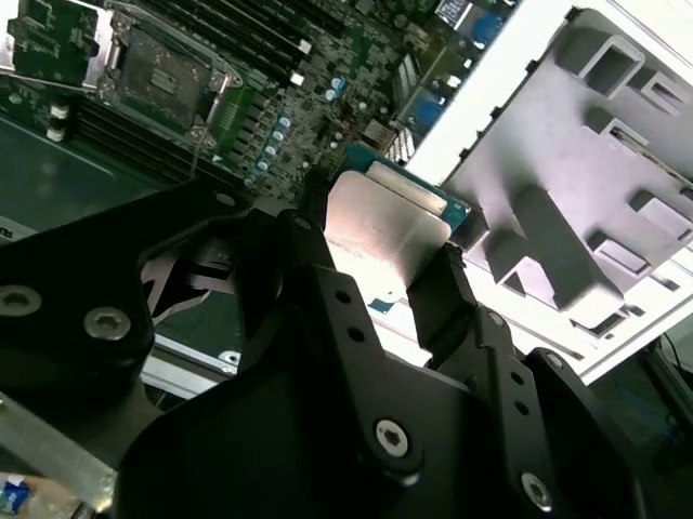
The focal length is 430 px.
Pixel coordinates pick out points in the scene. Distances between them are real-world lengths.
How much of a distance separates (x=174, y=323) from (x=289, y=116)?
0.565 ft

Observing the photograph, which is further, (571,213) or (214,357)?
(571,213)

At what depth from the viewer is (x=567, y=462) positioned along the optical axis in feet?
0.296

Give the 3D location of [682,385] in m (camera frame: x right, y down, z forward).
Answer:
(0.875, 0.332, 1.100)

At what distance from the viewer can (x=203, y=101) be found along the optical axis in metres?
0.322

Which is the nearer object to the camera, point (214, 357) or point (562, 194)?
point (214, 357)

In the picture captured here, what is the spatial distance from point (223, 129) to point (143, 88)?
0.064m

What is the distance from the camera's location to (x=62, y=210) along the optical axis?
0.301 meters

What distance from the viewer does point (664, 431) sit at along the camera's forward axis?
1826 mm

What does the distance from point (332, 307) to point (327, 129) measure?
10.66 inches

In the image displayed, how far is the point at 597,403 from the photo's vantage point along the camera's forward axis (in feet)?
0.326

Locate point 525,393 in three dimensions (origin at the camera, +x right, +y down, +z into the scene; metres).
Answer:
(0.037, 0.028, 0.088)

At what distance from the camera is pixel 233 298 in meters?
0.323

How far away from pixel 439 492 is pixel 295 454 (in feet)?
0.072

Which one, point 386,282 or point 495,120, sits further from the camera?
point 495,120

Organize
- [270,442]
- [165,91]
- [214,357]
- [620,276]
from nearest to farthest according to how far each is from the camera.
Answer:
1. [270,442]
2. [214,357]
3. [165,91]
4. [620,276]

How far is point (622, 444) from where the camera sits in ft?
0.288

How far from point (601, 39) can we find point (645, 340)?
1.104ft

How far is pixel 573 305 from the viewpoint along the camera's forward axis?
0.839ft

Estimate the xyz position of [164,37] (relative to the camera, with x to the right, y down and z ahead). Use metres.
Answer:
(-0.126, -0.154, 0.297)

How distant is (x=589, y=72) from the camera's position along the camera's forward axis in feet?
0.982

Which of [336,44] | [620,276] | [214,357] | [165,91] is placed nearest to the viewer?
[214,357]

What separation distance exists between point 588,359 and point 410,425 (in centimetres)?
50.4
